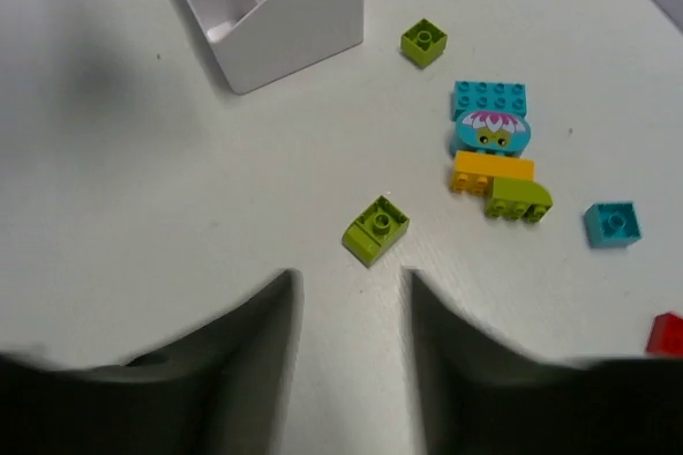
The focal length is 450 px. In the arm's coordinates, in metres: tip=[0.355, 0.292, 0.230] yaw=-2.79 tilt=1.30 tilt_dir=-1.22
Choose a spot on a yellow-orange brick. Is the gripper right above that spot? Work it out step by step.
Yellow-orange brick: pixel (475, 170)
Where the gripper would land: (360, 363)
Error right in the picture ≈ 0.091 m
Error up in the picture ≈ 0.148 m
Picture right, in the arm's axes = (cos(yaw), sin(yaw)) = (cos(-2.79), sin(-2.79)) = (-0.939, -0.344)
Picture up, in the arm's axes = (-sin(yaw), cos(yaw)) = (0.344, -0.939)
Move = error right · picture right + error up · picture up = 0.091 · (-0.939, -0.344) + 0.148 · (0.344, -0.939) = (-0.035, -0.170) m
Goal = tip + move = (0.355, 0.292) + (-0.035, -0.170) = (0.320, 0.122) m
Distance to move = √((-0.035)² + (-0.170)²) = 0.174 m
Lined up (within 0.02 m)? 0.174 ≥ 0.02, so no
